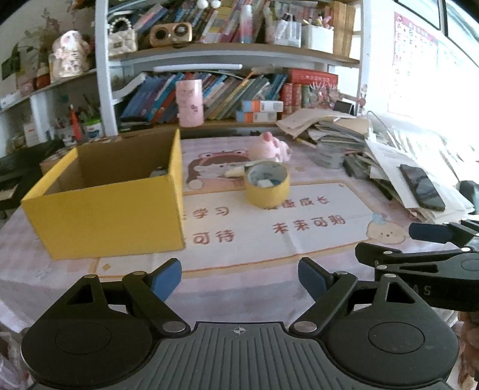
Could you estimate how far the tape roll at (260, 196) is from the camera? -> The tape roll at (260, 196) sits about 386mm away.
Teleop here, how wide is the tape roll at (260, 196) so I can set the jaws? -> Close to 80mm.
I'm trying to tell which is farther from the camera, the pink plush toy or the yellow box. -> The pink plush toy is the more distant one.
